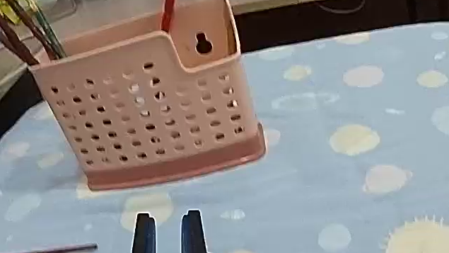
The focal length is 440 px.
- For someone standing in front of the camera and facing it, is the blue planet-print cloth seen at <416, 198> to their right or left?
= left
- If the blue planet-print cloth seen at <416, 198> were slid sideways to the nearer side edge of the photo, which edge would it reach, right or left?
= right
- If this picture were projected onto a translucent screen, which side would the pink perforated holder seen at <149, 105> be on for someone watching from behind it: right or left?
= right
